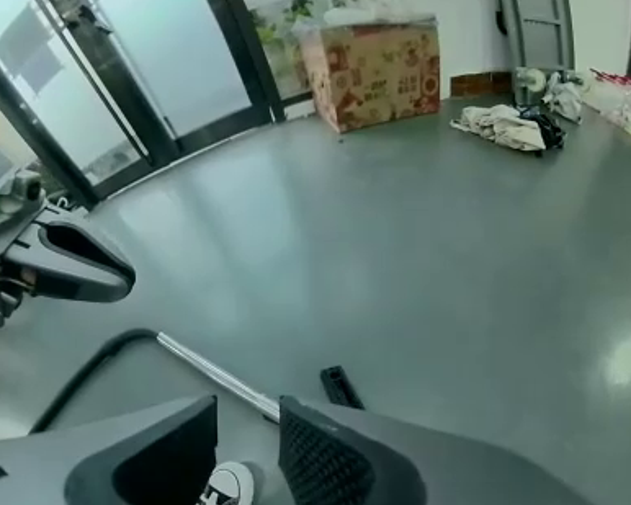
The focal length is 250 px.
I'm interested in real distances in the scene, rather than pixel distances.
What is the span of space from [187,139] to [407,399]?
1813mm

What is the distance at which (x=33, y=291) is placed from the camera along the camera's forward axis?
106 millimetres

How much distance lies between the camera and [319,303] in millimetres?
623

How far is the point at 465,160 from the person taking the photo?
3.153 feet

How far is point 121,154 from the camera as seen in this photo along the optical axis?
1374mm

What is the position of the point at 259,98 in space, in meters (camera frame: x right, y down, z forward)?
(-0.313, -0.993, 1.461)

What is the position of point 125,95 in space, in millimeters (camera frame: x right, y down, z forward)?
(-1101, -1034, 1136)

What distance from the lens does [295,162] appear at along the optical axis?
3.809 feet

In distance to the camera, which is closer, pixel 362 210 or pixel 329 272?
pixel 329 272

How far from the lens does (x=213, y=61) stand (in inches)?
48.62

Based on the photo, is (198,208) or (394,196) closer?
(394,196)

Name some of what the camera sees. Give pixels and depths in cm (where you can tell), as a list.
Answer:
- cardboard box (373, 69): 109.9 cm
- nozzle (340, 386): 46.8 cm
- wand (216, 379): 49.2 cm
- shoe (218, 497)

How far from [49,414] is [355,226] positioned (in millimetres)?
1206

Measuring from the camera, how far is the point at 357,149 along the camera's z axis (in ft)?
3.75

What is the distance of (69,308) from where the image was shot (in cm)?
75.0

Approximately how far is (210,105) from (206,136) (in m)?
0.21

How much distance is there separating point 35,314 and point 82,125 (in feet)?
4.23

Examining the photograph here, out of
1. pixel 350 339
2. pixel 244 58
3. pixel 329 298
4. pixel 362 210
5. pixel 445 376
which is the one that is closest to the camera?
pixel 445 376
